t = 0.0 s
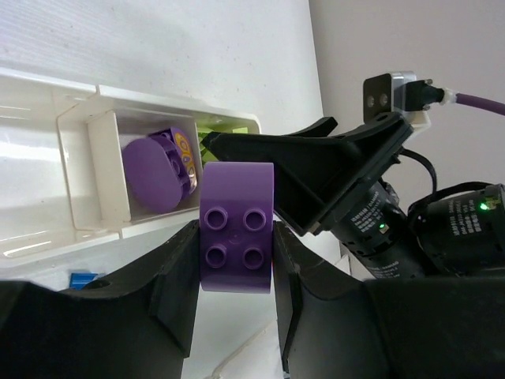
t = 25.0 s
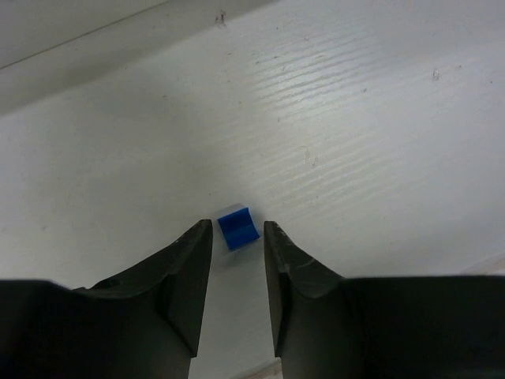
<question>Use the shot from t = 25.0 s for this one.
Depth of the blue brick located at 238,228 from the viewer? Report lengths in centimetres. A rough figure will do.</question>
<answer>15 cm</answer>
